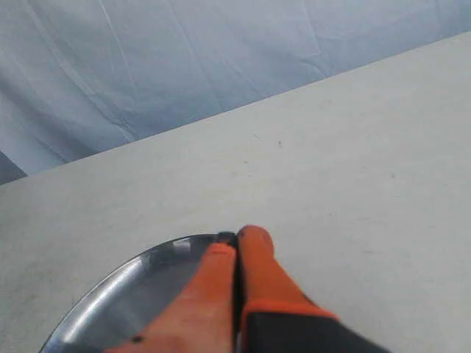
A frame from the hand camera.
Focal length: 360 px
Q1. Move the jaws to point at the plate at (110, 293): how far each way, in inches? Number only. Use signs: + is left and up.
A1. (+5.3, -8.1)

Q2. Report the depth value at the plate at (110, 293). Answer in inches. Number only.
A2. 15.9

